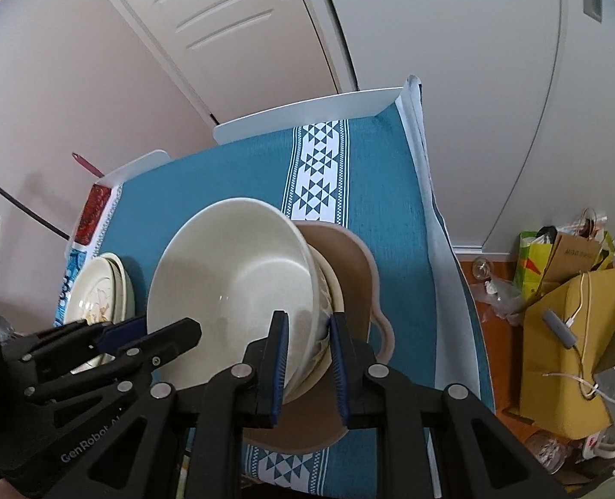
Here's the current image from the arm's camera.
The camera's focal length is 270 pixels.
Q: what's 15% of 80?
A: 15% of 80 is 12.
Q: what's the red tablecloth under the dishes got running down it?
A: cloth is blue, with a white and blue patterned stripe
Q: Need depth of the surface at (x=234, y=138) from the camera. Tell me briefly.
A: Approximately 33.4 centimetres.
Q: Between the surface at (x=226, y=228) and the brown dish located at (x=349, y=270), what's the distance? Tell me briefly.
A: About 7.7 centimetres, straight-line.
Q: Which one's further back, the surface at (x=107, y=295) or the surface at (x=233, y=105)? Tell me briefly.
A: That would be the surface at (x=233, y=105).
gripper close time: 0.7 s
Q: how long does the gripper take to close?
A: It takes 0.7 s to close.
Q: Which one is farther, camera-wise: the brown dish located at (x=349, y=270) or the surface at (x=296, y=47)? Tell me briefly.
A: The surface at (x=296, y=47) sits farther back.
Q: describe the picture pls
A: A black two-fingered gripper is at a white bowl that sits tilted in a brown dish on a blue cloth, with more dishes to the left and boxes and bags on the floor to the right.
